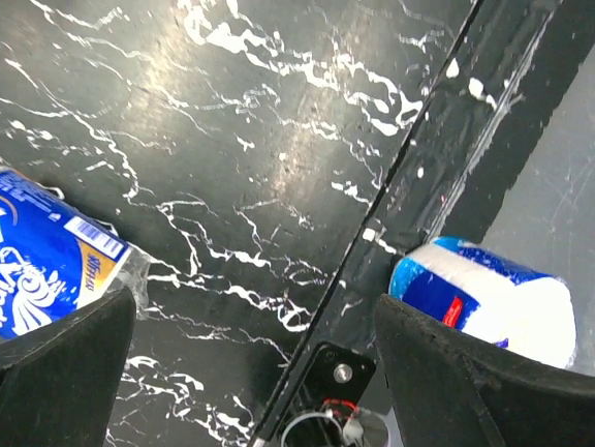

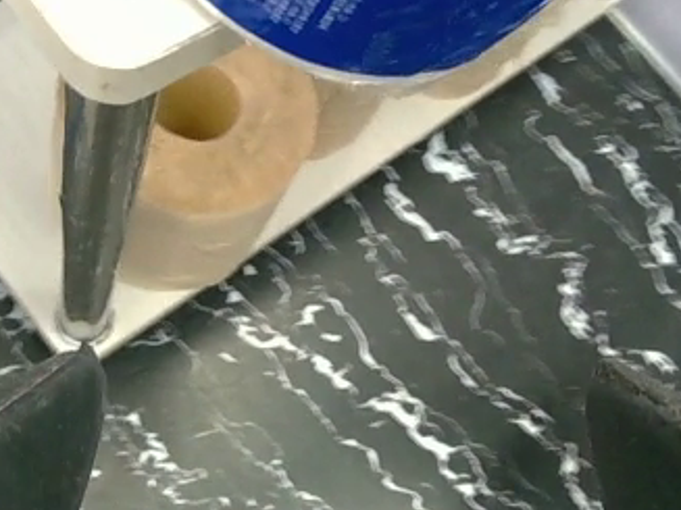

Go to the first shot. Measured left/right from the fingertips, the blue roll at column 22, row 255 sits 0.15 metres left.
